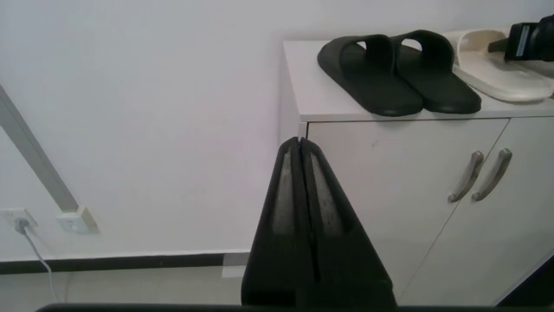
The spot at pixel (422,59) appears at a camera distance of 14.3 inches.
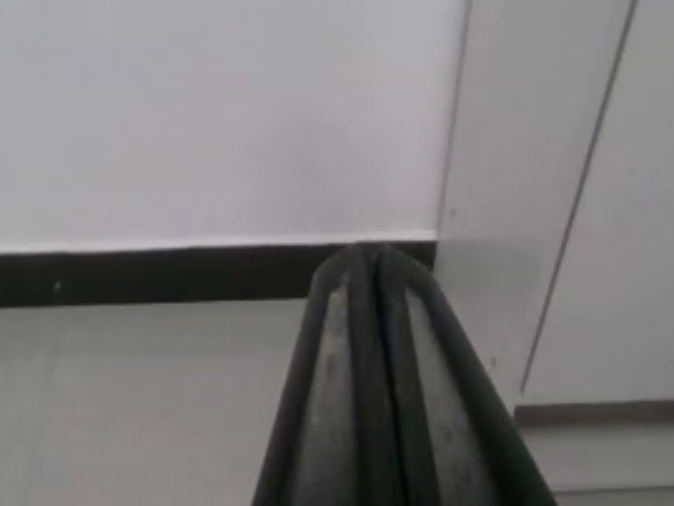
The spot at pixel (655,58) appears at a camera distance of 15.3 inches.
